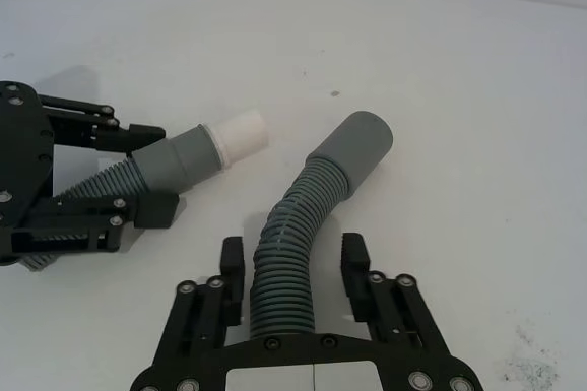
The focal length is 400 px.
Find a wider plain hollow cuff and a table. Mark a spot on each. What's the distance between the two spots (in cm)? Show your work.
Wider plain hollow cuff: pixel (357, 143), depth ≈ 17.1 cm
Table: pixel (525, 375), depth ≈ 14.4 cm
Difference across the image ≈ 10.5 cm
Depth difference = 17.1 − 14.4 = 2.7 cm
Straight-line distance = √(difference across the image² + depth difference²) = √(10.5² + 2.7²) = 10.8 cm
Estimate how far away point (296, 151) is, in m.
0.211
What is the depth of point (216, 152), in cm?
18.3
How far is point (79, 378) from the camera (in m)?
0.154
